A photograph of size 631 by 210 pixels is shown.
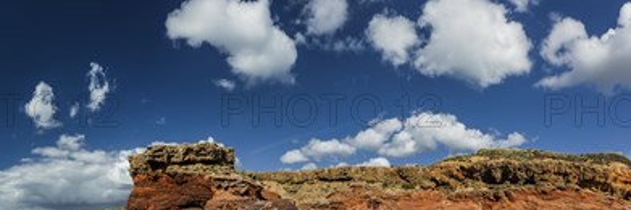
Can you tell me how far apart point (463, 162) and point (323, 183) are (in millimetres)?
15019

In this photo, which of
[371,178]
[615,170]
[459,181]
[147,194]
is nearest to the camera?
[147,194]

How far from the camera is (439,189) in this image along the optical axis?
41884mm

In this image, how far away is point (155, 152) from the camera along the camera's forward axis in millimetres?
25413

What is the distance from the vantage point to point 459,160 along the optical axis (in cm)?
5041

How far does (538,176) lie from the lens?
3756cm

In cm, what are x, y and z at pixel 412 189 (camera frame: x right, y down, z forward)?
(854, 750, 4513)

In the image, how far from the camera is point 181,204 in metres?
24.6

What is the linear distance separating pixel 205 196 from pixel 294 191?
28837 millimetres

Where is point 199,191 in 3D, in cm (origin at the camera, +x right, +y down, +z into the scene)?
(-532, 403, 2491)

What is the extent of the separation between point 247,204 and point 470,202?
15.4m

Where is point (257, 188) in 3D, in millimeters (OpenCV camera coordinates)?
(-2819, 4136, 26219)

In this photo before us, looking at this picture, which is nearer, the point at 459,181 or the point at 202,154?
the point at 202,154

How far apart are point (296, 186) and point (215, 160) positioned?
28.2m

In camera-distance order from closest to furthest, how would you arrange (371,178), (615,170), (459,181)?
(615,170) → (459,181) → (371,178)

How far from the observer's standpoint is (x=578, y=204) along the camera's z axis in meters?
28.4

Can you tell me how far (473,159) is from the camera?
5115cm

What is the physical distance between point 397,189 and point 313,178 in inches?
463

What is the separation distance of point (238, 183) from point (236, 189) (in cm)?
35

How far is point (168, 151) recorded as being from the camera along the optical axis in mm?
25731

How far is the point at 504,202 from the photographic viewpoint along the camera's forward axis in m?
29.4

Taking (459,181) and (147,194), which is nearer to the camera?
(147,194)

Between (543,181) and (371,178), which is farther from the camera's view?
(371,178)
